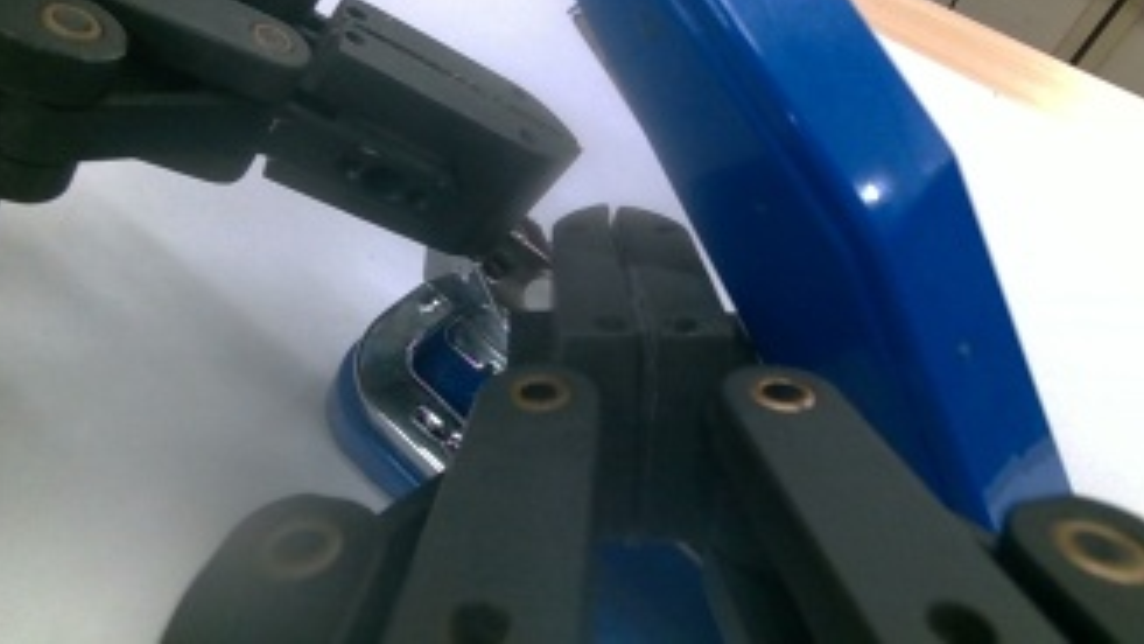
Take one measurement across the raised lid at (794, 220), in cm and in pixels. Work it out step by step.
Physical size ~ 2.5 cm
Endpoints: (715, 264), (942, 139)
Apparent size = sqrt((942 - 715)**2 + (264 - 139)**2) = 259 px
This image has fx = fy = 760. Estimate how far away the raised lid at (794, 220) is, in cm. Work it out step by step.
Distance = focal length * physical size / apparent size = 760 * 2.5 / 259 = 7.3 cm
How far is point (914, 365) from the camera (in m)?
0.069
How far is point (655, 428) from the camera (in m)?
0.069
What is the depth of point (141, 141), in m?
0.081
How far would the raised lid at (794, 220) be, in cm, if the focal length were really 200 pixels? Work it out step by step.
Distance = focal length * physical size / apparent size = 200 * 2.5 / 259 = 1.9 cm
